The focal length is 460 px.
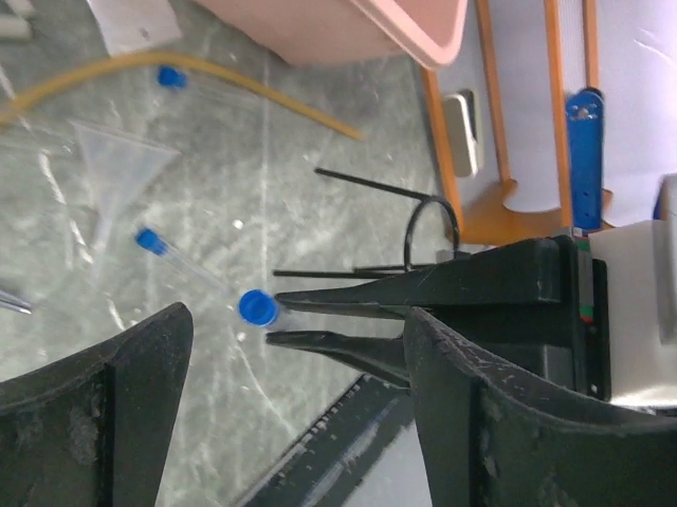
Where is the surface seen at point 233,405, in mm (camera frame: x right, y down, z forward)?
(-90, 129, 383)

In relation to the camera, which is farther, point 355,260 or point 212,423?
point 355,260

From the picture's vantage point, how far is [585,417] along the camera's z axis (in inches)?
2.45

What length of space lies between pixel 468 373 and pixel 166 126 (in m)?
0.294

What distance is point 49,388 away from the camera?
75 millimetres

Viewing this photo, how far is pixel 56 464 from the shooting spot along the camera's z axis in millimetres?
68

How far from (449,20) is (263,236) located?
0.709 ft

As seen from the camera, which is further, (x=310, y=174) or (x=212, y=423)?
(x=310, y=174)

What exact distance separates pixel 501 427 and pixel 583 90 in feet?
1.656

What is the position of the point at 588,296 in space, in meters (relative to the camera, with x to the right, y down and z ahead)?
(0.085, 0.015, 0.159)

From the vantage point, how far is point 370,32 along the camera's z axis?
294 millimetres

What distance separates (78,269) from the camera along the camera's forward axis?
28.0 centimetres

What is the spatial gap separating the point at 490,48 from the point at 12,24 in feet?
1.917

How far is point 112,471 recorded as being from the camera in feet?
0.287

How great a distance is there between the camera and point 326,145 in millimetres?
441

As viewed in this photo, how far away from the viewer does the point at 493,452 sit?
2.91 inches

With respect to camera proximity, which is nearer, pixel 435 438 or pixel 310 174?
pixel 435 438
